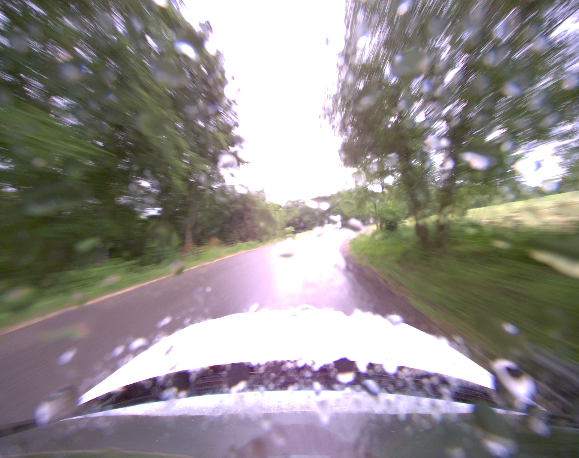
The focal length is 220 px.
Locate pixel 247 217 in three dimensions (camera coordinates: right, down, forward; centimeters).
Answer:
(-537, -115, 2547)

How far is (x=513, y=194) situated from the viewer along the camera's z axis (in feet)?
37.0

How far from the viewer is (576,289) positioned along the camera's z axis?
3.34 m

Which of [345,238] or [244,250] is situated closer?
[244,250]

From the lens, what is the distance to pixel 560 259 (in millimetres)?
4890

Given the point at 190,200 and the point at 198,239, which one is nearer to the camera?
the point at 190,200

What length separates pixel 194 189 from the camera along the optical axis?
1826 centimetres

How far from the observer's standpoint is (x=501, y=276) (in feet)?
15.1

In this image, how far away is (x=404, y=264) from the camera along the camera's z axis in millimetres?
7882

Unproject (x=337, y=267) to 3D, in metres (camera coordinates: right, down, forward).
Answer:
(1.73, 1.51, 8.46)

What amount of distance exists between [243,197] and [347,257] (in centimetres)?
1710

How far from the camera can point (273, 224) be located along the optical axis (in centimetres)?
3241

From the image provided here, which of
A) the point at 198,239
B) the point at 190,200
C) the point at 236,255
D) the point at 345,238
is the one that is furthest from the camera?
the point at 198,239

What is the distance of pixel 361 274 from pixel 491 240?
13.6ft

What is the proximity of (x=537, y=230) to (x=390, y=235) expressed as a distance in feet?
20.2

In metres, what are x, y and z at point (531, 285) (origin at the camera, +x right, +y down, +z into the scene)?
(4.08, 0.98, 3.72)

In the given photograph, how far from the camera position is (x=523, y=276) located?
14.4 feet

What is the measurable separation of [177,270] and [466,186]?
52.3ft

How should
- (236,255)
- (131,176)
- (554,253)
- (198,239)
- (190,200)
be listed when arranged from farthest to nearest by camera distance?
1. (198,239)
2. (190,200)
3. (131,176)
4. (236,255)
5. (554,253)

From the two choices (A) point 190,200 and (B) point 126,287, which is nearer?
(B) point 126,287

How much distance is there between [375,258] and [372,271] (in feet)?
5.70

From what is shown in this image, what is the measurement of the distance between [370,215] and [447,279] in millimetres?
59281

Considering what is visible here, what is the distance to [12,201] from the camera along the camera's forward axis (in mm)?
6840
